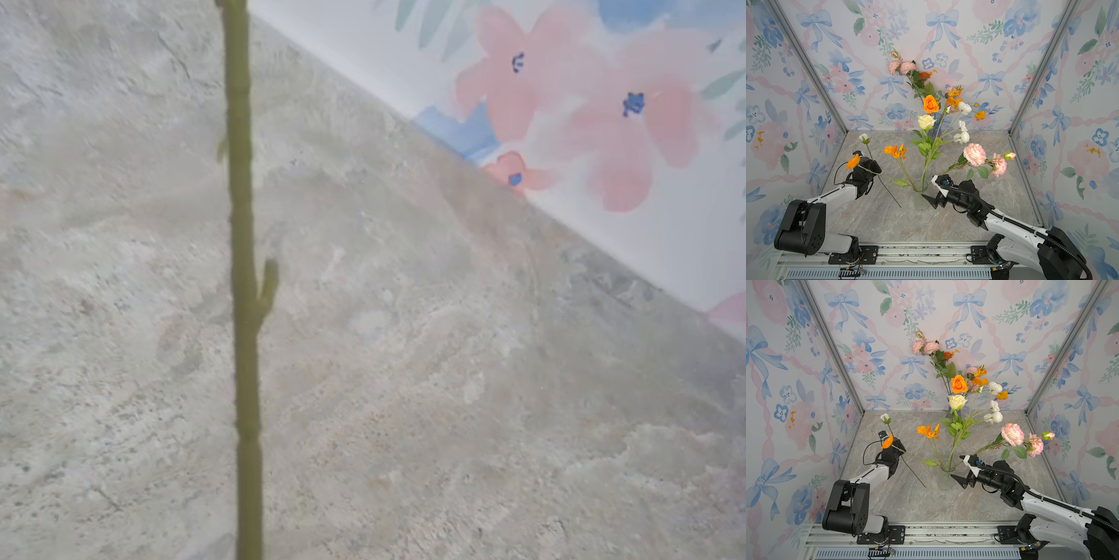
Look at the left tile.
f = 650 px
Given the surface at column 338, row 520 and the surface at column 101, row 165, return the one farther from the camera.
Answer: surface at column 101, row 165
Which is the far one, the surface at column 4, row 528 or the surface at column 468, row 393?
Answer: surface at column 468, row 393
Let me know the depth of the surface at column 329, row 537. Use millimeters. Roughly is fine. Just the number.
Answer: 227
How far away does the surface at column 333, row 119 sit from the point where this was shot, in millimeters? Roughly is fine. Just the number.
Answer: 371
